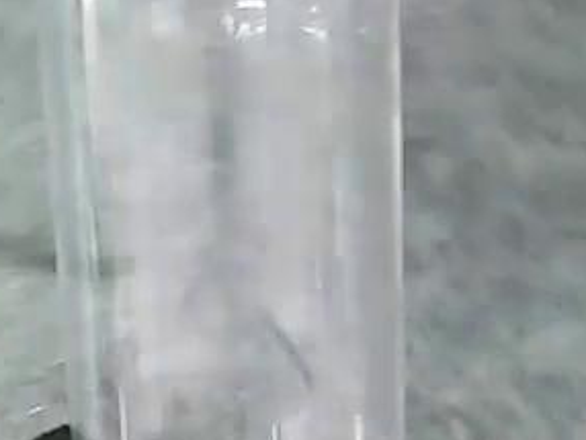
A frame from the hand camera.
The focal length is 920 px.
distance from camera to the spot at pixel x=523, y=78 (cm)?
approx. 19.2 cm

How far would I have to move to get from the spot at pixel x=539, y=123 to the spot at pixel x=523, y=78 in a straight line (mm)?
approx. 9 mm

